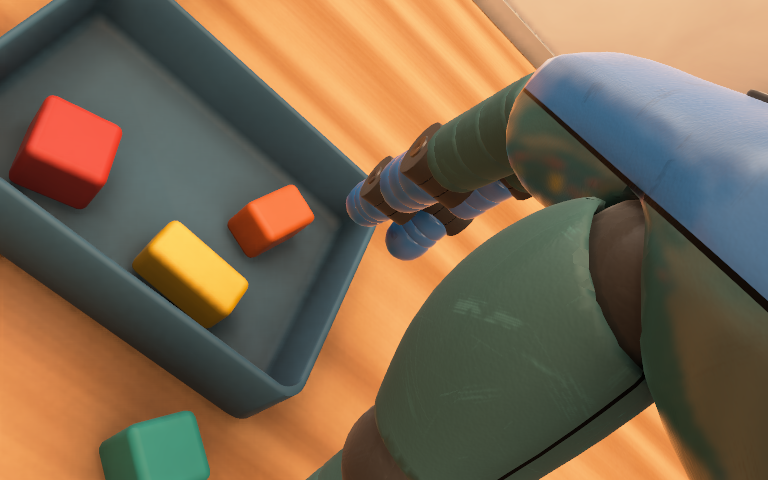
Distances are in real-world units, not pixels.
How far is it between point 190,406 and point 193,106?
12.5 cm

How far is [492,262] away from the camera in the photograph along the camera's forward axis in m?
0.09

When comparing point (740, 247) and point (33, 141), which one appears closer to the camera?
point (740, 247)

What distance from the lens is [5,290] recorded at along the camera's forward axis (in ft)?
0.71

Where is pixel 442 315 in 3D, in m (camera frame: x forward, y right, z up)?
(0.093, 0.008, -0.010)

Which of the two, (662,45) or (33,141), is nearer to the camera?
(33,141)

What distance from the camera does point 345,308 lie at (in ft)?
1.00

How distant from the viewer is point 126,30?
0.28 m

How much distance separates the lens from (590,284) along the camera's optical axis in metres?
0.08

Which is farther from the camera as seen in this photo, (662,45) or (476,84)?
(662,45)

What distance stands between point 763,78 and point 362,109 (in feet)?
7.39

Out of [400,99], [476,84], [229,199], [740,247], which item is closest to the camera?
[740,247]

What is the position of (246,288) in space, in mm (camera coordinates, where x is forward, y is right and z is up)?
(251, -49, -17)

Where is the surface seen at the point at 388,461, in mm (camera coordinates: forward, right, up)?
(100, 1, -32)

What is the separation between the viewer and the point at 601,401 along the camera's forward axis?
0.09 meters

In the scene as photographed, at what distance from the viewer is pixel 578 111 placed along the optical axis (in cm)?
10.7

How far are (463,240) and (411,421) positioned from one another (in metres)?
0.29

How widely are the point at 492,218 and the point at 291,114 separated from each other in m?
0.17

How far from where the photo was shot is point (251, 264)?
0.28m

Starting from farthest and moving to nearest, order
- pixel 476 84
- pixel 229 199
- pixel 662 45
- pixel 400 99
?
1. pixel 662 45
2. pixel 476 84
3. pixel 400 99
4. pixel 229 199

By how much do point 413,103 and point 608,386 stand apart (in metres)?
0.34

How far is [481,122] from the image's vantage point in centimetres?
14.8

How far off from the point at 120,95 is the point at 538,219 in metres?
0.22
